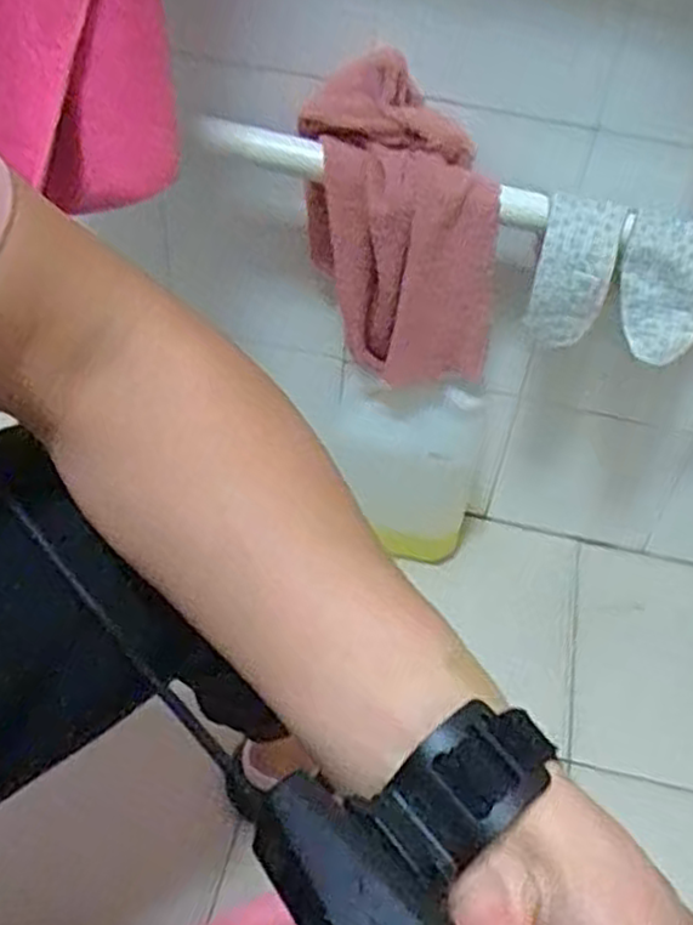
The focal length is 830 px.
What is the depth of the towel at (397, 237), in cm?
76.2
